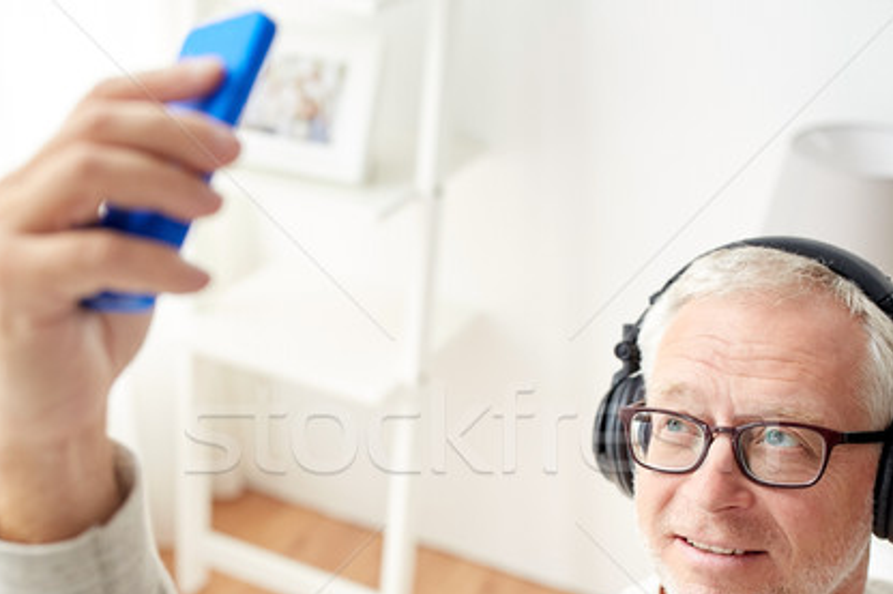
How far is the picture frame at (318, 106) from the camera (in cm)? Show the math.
Endpoints: (316, 32), (299, 177)
Real size ≈ 20.3 cm
Apparent size = √((316 - 299)² + (177 - 32)²) = 146 px
Focal length ≈ 1140 px
Distance from the camera = focal length · real size / apparent size = 1140 · 20.3 / 146 = 158.5 cm
